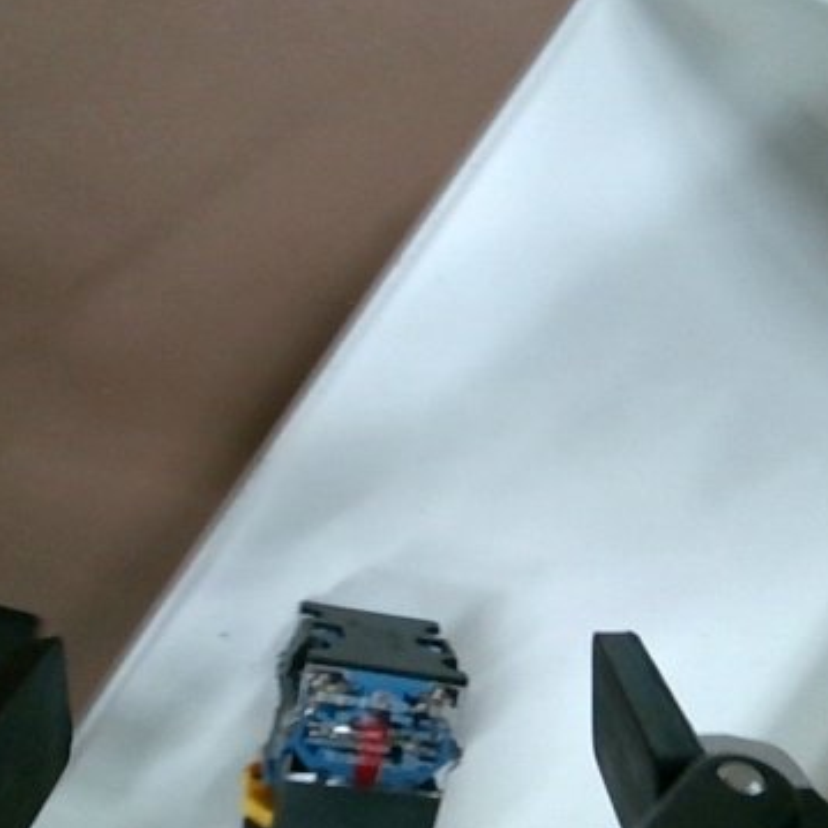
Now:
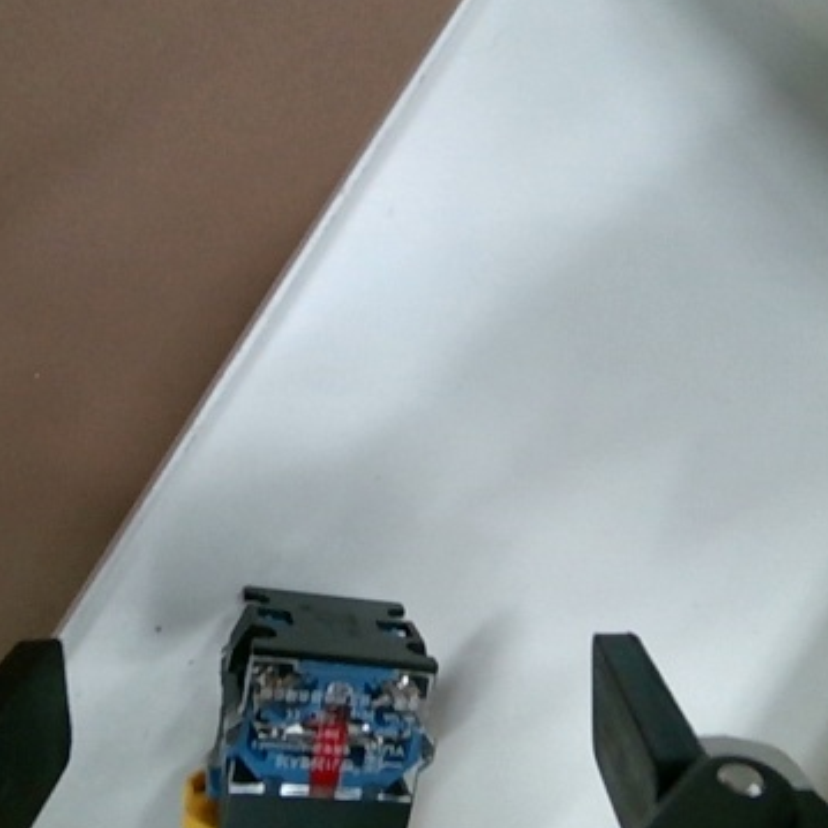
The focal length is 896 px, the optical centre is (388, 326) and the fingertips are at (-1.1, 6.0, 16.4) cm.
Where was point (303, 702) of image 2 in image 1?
[350, 706]
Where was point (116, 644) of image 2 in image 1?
[185, 646]
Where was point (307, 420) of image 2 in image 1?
[361, 456]
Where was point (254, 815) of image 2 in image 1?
[305, 802]
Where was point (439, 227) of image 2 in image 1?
[485, 291]
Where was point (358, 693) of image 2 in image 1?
[398, 700]
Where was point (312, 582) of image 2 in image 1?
[361, 599]
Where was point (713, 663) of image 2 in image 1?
[734, 667]
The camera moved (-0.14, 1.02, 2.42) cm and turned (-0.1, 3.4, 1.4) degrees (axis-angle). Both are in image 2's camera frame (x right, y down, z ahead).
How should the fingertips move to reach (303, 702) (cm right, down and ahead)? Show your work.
In image 1: (350, 706)
Lens distortion: small
With the camera's turn undone = (350, 706) rotated by (0.1, -3.4, -1.4) degrees = (306, 707)
Parallax in y = 707 - 702 = 5 px, too small to triangulate
Depth by eye ≈ 15.4 cm
Right of the camera = (x - centre x) × depth / focal length = (303 - 388) × 15.4 / 896 = -1.5 cm
Down from the camera = (y - centre y) × depth / focal length = (702 - 326) × 15.4 / 896 = 6.5 cm
Offset = (right, down, depth) - fingertips = (-1.5, 6.5, 15.4) - (-1.1, 6.0, 16.4) = (-0.4, 0.5, -1.0) cm
Would the fingertips close on that exact spot? yes
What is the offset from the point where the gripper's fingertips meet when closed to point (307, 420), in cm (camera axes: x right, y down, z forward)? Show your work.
In image 1: (361, 456)
Lens distortion: small
With the camera's turn undone = (361, 456) rotated by (0.1, -3.4, -1.4) degrees = (311, 456)
Parallax in y = 456 - 420 = 36 px
Pixels from centre = 456 - 326 = 130 px
Depth = (focal length × move down - pixels from centre × move ahead) / parallax = (896 × 1.02 - 130 × 2.42) / 36 = (913.92 - 314.6) / 36 = 599.32 / 36 = 16.6 cm
Right of the camera = (x - centre x) × depth / focal length = (307 - 388) × 16.6 / 896 = -1.5 cm
Down from the camera = (y - centre y) × depth / focal length = (420 - 326) × 16.6 / 896 = 1.7 cm
Offset = (right, down, depth) - fingertips = (-1.5, 1.7, 16.6) - (-1.1, 6.0, 16.4) = (-0.4, -4.3, 0.2) cm
Would the fingertips close on that exact spot? no
